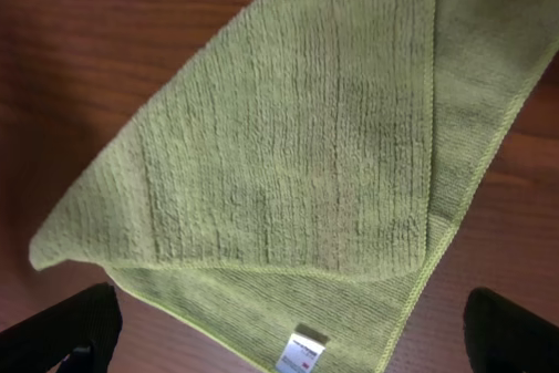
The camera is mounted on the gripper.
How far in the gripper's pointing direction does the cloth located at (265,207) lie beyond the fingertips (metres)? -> 0.126
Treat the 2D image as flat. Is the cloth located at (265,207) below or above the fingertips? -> above
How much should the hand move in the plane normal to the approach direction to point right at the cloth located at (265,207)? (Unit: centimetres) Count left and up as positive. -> (1.5, -3.7)
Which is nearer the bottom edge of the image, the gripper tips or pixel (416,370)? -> pixel (416,370)
